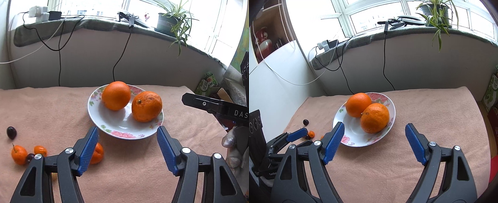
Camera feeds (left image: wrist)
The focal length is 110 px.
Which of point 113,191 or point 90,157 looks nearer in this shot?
point 90,157

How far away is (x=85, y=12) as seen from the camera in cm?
83.9

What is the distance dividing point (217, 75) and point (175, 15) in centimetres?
73.7

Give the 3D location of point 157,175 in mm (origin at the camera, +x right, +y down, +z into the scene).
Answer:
(59, 138, 174)

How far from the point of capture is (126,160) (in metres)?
0.194

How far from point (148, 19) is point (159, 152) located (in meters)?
1.253

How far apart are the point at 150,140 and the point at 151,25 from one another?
122.9 cm

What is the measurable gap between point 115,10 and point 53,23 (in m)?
0.931

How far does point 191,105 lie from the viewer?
0.469 ft

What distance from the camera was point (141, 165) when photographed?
188 millimetres

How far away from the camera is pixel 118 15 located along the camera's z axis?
2.141ft

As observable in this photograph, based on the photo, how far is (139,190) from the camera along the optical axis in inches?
5.85

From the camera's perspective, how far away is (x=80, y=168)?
6.7 cm

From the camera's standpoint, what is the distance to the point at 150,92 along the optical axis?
0.253 meters

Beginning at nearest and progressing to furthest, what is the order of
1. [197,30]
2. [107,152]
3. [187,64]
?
[107,152]
[187,64]
[197,30]

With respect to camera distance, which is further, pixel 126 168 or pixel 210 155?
pixel 210 155

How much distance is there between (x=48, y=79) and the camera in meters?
0.402

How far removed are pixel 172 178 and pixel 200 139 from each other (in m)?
0.157

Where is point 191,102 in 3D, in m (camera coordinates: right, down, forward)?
(0.095, 0.001, 0.143)

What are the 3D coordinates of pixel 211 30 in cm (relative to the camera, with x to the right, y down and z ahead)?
(147.5, -120.2, 123.2)

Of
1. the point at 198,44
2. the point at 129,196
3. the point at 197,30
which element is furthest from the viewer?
the point at 198,44

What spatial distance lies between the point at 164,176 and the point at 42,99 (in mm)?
342
